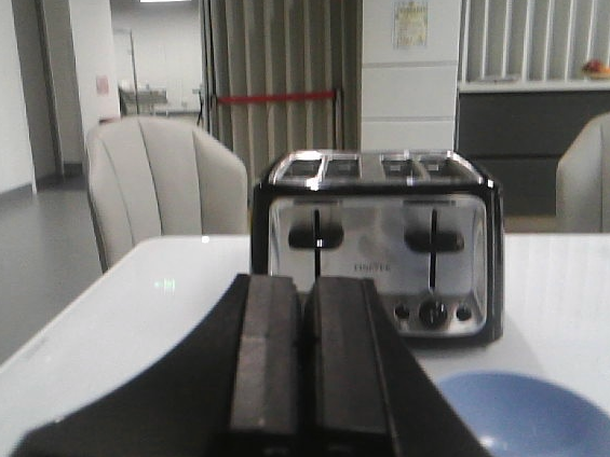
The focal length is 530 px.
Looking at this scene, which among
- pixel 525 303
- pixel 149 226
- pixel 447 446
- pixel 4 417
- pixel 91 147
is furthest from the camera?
pixel 149 226

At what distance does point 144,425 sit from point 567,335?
59.1 cm

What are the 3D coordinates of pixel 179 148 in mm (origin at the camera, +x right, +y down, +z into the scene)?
(-373, -240, 1568)

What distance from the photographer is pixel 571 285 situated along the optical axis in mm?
695

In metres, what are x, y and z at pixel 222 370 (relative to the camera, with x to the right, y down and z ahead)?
(-0.012, 0.021, 0.082)

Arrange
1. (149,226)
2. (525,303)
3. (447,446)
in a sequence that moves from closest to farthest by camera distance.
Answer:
1. (447,446)
2. (525,303)
3. (149,226)

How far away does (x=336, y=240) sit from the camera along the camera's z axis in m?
0.516

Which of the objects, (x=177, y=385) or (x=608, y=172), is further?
(x=608, y=172)

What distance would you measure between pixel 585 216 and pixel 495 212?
127.2 cm

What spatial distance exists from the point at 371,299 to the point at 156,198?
152.1 cm

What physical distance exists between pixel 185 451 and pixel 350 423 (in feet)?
0.072

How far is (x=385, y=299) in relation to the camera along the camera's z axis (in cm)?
53.3

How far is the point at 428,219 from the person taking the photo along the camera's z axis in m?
0.508

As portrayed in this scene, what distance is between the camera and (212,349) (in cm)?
8.8

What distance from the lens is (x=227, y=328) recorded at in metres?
0.095

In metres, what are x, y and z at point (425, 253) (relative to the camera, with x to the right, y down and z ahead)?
(0.117, 0.024, 0.517)

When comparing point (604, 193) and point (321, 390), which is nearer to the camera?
point (321, 390)

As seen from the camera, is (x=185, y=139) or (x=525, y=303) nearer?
(x=525, y=303)

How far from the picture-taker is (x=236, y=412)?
75mm

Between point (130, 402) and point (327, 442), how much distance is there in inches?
1.05

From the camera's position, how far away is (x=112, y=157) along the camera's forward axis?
1430mm

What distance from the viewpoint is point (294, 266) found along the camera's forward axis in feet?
1.748

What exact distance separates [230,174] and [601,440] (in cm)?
135.8
